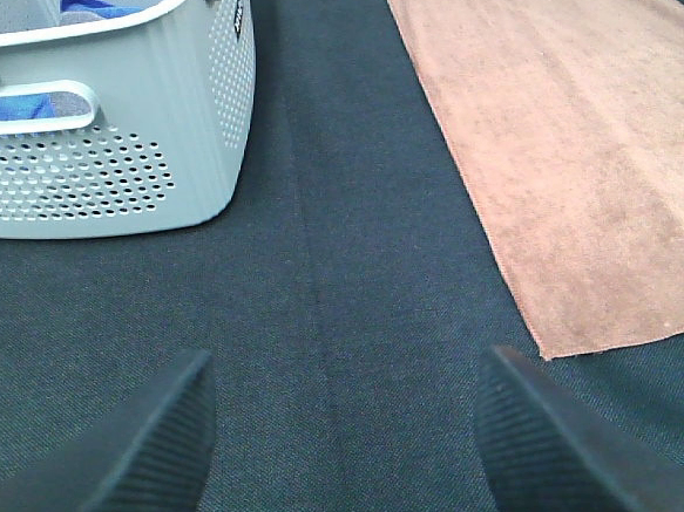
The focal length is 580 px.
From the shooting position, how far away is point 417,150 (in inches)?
20.22

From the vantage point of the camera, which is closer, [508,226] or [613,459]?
[613,459]

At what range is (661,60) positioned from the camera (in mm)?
582

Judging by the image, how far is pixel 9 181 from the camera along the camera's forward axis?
0.41 meters

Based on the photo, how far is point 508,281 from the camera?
0.43m

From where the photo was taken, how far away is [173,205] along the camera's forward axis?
1.441ft

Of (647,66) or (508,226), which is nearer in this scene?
(508,226)

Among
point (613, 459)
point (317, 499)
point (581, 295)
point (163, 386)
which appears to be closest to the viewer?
point (613, 459)

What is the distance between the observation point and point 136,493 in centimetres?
8.0

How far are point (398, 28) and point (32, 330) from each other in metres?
0.47

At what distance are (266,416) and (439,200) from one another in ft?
0.73

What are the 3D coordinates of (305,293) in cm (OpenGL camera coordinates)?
(-2.7, -2.7, -42.4)

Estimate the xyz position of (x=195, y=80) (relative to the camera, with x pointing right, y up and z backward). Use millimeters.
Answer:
(-96, 116, -379)

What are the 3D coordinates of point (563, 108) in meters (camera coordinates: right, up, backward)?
(0.208, 0.139, -0.542)

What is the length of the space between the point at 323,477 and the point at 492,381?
25.7 centimetres

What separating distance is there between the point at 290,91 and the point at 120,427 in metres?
0.52

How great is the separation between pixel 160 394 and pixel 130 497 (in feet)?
0.07

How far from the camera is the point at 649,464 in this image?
7.7 cm

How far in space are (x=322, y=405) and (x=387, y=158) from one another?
234 mm

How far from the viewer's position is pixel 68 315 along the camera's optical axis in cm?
42.0

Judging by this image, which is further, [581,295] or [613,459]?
[581,295]

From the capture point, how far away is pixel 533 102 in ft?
1.80

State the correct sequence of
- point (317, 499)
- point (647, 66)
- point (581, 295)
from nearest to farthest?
point (317, 499), point (581, 295), point (647, 66)
